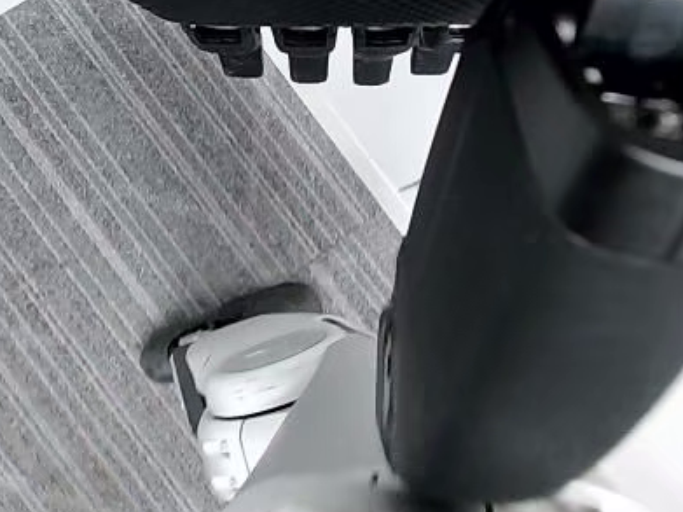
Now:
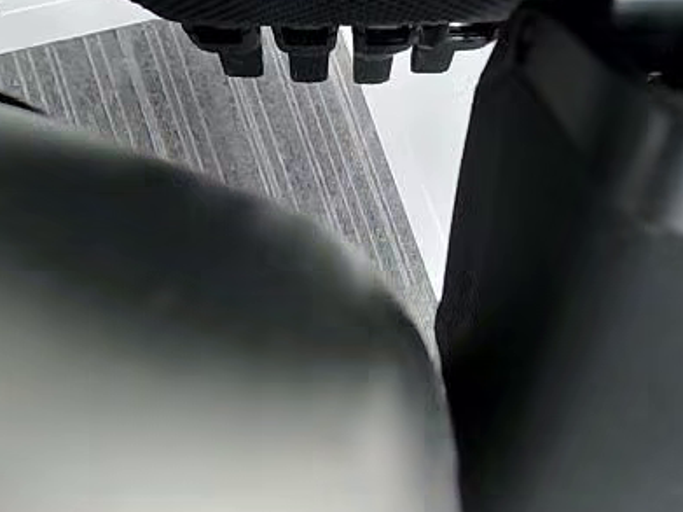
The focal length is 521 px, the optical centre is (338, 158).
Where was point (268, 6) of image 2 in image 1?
on the gripper
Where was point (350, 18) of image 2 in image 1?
on the gripper
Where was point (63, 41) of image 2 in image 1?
out of view
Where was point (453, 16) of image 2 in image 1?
on the gripper
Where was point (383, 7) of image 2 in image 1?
on the gripper
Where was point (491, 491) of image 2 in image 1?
on the gripper
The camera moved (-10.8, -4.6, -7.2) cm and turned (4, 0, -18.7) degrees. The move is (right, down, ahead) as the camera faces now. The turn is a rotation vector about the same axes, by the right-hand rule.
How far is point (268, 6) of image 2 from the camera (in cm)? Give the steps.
In image 1: it moves with the camera, so can't triangulate
Depth by eye ≈ 7.3 cm
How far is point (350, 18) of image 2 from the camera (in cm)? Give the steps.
In image 1: it moves with the camera, so can't triangulate
Depth by eye ≈ 7.7 cm
